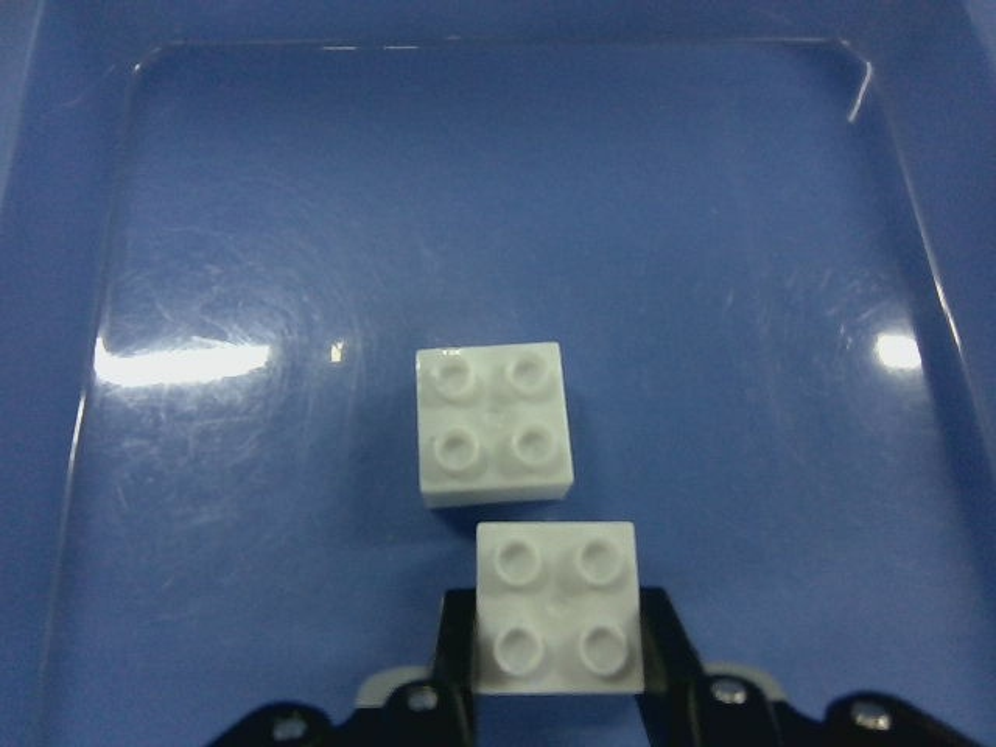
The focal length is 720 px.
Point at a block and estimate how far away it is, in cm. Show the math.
Pixel: (557, 584)
Opposite edges: (559, 523), (559, 693)
Size in the image = 693 - 523 = 170 px
True size ≈ 3.1 cm
Depth = focal length * true size / size in the image = 720 * 3.1 / 170 = 13.1 cm
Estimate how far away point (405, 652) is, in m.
0.15
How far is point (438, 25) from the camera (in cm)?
21.2
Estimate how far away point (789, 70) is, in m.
0.22
